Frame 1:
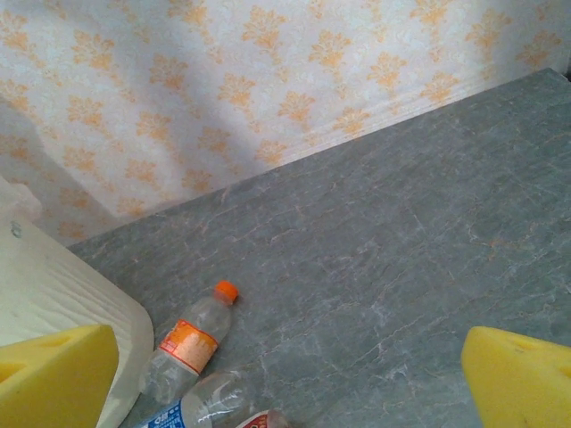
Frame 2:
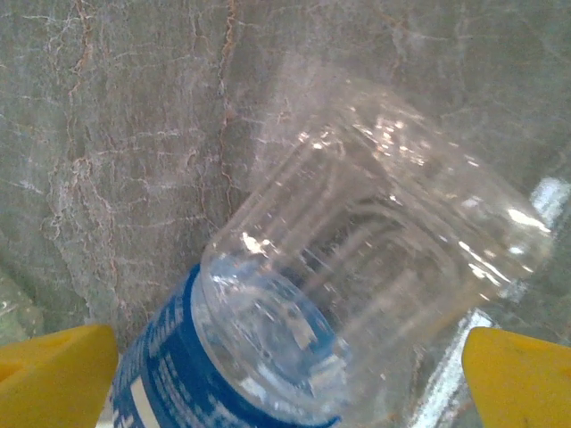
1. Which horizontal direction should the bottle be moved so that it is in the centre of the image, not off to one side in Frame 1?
right
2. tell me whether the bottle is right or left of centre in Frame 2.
right
